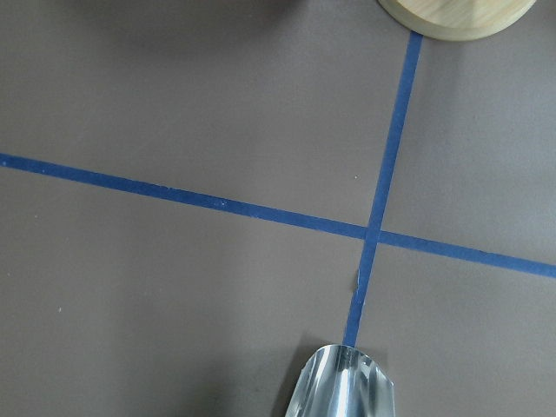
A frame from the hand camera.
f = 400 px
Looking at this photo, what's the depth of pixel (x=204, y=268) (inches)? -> ~12.4 inches
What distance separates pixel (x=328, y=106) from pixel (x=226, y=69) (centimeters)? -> ~8.4 centimeters
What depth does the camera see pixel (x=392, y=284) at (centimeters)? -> ~31.7 centimeters
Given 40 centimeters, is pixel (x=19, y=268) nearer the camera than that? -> yep
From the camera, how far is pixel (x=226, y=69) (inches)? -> ~12.2 inches
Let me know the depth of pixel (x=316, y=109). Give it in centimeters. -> ~31.1 centimeters
